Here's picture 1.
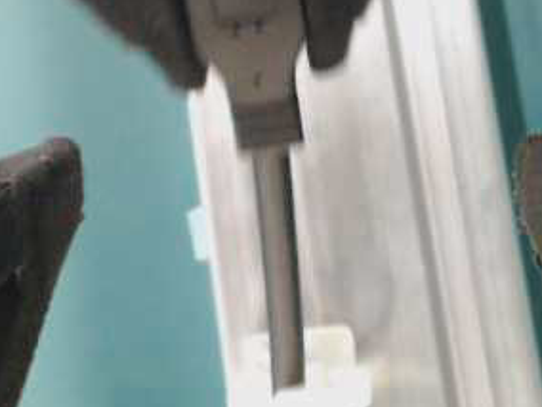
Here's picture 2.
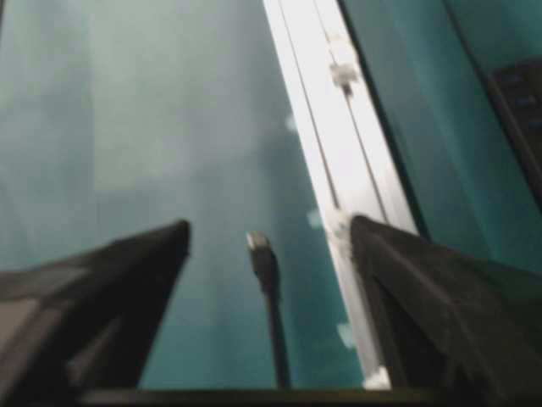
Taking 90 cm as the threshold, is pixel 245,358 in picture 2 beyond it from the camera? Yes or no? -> no
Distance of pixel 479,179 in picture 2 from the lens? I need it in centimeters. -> roughly 40.2 cm
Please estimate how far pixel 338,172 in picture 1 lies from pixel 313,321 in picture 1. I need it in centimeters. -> roughly 3.0 cm
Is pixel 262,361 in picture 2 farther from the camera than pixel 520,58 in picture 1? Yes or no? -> yes
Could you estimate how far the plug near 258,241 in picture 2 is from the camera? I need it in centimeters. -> roughly 42.3 cm
